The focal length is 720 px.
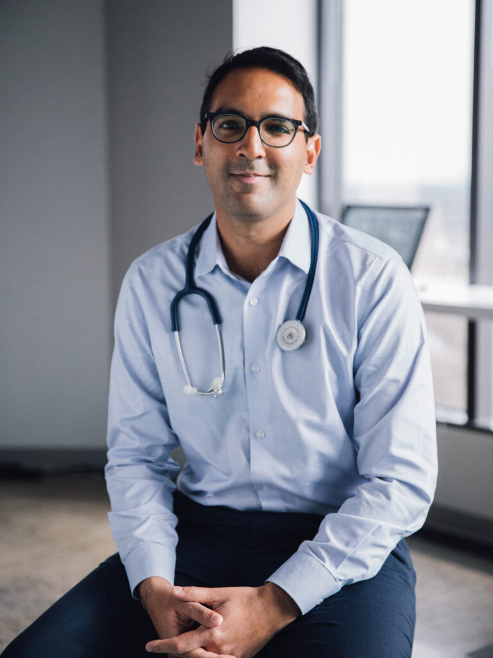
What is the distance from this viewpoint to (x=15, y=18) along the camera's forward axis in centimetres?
295

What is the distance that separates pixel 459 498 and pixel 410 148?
4.15ft

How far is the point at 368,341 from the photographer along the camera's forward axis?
1273 mm

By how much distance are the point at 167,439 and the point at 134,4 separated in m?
1.99

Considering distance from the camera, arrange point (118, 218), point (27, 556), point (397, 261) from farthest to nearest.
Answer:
point (118, 218) > point (27, 556) > point (397, 261)

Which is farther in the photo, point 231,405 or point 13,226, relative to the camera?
point 13,226

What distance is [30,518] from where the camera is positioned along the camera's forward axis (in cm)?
270

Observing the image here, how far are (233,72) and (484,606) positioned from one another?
63.5 inches

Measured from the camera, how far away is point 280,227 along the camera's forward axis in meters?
1.40

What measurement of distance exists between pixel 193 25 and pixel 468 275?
132 centimetres

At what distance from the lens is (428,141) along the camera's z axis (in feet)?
8.54

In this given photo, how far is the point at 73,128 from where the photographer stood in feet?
9.87

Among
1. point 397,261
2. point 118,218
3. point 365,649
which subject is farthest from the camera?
point 118,218

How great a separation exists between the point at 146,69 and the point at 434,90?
1078mm

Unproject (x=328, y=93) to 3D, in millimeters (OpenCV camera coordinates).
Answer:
(313, -901, 2770)

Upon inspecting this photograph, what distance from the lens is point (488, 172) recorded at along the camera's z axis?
246cm

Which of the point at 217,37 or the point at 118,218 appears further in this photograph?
the point at 118,218

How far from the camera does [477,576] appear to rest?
2230 mm

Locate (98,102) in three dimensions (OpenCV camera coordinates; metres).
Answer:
(-0.61, -0.94, 2.99)

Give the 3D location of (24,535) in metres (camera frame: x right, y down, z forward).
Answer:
(-0.79, 0.73, 2.56)

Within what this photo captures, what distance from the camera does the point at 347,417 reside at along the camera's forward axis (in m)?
1.33

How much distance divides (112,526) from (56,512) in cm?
151

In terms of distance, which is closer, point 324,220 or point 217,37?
point 324,220
